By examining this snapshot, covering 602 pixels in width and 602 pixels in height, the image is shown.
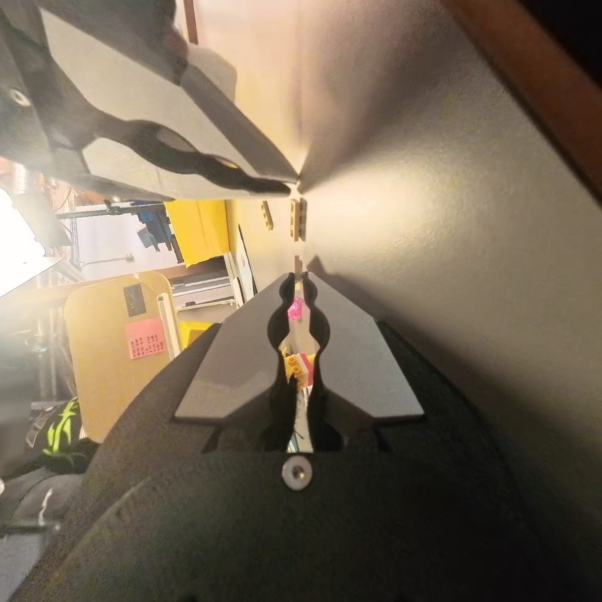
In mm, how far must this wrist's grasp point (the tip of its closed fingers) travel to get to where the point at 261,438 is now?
120

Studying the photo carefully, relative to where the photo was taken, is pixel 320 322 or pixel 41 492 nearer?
pixel 320 322

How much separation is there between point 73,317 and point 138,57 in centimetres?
66.7

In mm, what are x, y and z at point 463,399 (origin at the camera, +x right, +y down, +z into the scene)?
(46, 28, 71)

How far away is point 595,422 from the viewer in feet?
0.150

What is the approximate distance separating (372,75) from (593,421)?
0.101 m

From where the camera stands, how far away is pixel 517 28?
1.89 inches

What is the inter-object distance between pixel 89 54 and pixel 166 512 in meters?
0.141

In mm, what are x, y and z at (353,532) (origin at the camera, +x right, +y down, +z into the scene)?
(9, 39, 43)

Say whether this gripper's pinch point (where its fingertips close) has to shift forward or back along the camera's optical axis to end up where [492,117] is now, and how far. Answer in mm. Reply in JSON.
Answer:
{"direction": "back", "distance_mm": 102}

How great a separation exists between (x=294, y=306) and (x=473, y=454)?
14.3 centimetres

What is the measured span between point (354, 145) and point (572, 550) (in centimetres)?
12.2

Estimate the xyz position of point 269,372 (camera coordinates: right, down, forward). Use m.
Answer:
(-0.009, 0.021, 0.076)

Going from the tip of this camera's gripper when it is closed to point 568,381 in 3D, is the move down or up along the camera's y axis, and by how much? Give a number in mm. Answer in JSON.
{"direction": "down", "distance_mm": 30}

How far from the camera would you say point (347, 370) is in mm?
77

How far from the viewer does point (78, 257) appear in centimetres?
462.7

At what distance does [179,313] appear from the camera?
422.9 centimetres

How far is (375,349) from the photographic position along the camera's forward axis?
8.4 centimetres

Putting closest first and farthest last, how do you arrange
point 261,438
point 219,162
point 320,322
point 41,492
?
point 320,322
point 219,162
point 261,438
point 41,492

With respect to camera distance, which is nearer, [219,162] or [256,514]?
[256,514]

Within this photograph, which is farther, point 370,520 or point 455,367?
point 455,367

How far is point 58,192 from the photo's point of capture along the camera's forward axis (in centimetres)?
440.5

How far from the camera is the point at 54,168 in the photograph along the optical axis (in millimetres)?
128

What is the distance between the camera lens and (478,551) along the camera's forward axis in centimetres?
4.1

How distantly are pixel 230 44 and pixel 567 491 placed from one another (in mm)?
324

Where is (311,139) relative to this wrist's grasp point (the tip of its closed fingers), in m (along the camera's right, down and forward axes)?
(0.005, -0.062, -0.031)

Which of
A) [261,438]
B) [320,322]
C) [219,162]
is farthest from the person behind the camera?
[261,438]
